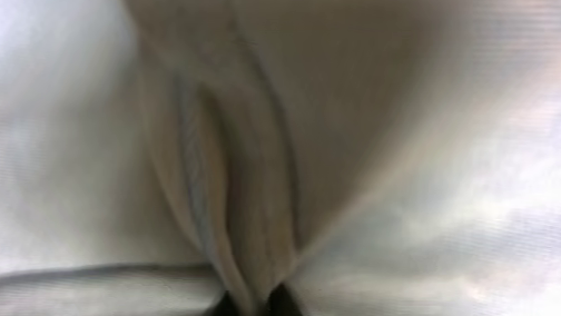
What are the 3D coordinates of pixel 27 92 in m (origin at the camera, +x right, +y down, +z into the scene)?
(-0.062, -0.016, 0.084)

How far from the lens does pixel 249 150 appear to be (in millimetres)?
90

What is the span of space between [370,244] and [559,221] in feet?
0.17

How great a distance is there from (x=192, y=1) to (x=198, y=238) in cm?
5.9

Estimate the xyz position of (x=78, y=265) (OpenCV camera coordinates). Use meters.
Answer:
(-0.056, 0.030, 0.095)

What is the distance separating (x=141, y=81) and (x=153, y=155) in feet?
0.06

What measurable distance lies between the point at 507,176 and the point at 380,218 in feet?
0.11

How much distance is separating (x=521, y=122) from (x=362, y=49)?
0.147 ft

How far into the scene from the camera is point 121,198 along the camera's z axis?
0.09 meters

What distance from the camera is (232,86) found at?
8.8cm

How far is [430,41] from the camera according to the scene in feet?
0.29

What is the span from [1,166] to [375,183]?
0.10 metres

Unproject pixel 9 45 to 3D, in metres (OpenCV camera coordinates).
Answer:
(-0.064, -0.027, 0.081)

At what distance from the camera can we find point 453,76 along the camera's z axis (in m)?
0.09

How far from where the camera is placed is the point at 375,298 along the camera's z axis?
0.10 metres

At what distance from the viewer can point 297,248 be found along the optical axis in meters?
0.10

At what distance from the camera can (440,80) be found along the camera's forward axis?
90 mm

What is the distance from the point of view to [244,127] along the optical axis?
90 mm
